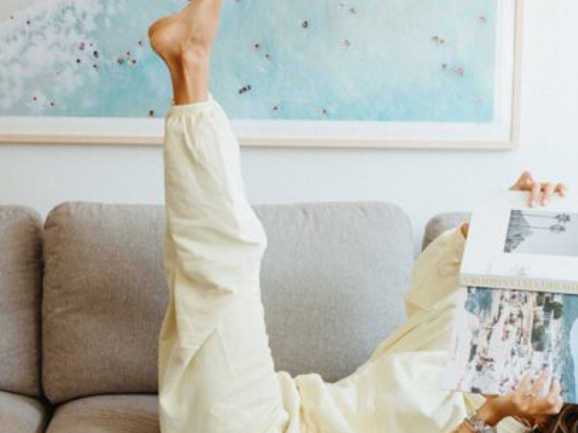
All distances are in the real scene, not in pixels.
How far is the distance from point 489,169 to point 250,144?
1.99ft

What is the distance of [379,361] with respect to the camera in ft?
7.11

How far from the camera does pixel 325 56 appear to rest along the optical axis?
283cm

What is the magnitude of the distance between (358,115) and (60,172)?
748 millimetres

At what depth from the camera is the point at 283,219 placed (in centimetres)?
260

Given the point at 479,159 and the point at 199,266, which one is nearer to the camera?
the point at 199,266

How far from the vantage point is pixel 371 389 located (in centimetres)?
211

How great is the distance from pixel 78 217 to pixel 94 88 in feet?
1.32

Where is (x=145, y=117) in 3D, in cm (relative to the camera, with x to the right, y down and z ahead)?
(-35, -24, 282)

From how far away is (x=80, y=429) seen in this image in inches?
86.9

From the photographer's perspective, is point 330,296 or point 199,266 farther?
point 330,296

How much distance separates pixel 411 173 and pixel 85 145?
2.66 feet

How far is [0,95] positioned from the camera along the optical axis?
9.13 feet

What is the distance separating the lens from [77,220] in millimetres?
2543

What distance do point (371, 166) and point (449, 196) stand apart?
0.70 feet

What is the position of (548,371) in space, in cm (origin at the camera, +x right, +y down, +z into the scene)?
(42, 25, 189)

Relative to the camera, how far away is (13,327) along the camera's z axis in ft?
8.29

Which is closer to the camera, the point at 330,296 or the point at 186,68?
the point at 186,68

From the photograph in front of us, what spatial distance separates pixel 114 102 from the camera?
9.20ft

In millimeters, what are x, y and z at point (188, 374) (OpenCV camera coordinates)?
(-176, 275, 1996)

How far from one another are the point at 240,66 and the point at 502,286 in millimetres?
1090
